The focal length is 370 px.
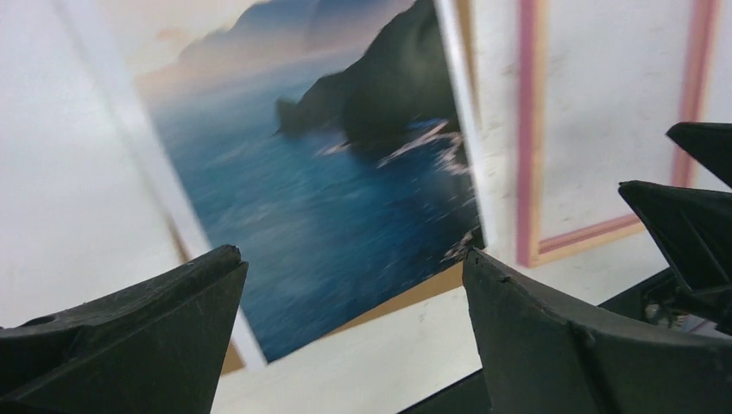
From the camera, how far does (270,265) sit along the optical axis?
0.33 m

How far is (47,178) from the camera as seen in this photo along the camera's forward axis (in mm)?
252

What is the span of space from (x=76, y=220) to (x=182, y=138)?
0.307ft

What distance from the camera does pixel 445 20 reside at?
13.78 inches

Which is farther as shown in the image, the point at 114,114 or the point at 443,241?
the point at 443,241

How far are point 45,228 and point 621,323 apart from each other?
330 millimetres

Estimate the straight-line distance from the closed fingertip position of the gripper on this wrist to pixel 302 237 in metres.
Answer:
0.19

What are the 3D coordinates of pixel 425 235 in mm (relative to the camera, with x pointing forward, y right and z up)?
(389, 65, -24)

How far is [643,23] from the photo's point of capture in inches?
18.32

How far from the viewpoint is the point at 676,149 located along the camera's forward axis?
1.792 feet

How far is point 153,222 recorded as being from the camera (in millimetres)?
285

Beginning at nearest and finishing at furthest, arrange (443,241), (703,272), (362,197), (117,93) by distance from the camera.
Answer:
(703,272)
(117,93)
(362,197)
(443,241)

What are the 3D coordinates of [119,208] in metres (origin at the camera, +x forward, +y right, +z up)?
(0.273, -0.181, 0.003)

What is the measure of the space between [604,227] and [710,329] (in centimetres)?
39.1

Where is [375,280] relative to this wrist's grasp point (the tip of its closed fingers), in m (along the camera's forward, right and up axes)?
(0.226, 0.016, -0.052)

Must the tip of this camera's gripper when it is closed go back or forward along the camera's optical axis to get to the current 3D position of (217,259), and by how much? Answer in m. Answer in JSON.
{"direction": "back", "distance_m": 0.026}

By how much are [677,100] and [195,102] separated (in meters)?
0.63

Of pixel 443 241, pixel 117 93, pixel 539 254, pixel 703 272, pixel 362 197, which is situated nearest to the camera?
pixel 703 272

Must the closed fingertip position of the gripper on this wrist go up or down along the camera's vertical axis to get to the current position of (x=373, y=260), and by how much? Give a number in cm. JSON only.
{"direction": "down", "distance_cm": 3.1}

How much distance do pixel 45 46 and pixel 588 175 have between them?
21.84 inches

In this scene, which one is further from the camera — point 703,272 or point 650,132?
point 650,132

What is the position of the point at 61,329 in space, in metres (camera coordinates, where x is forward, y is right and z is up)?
(0.064, -0.052, -0.020)

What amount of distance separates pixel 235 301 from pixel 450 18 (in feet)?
1.08

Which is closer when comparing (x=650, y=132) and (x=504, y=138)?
(x=504, y=138)

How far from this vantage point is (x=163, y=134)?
0.28 metres

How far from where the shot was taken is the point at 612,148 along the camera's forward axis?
0.49 meters

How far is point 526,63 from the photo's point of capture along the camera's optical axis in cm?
39.5
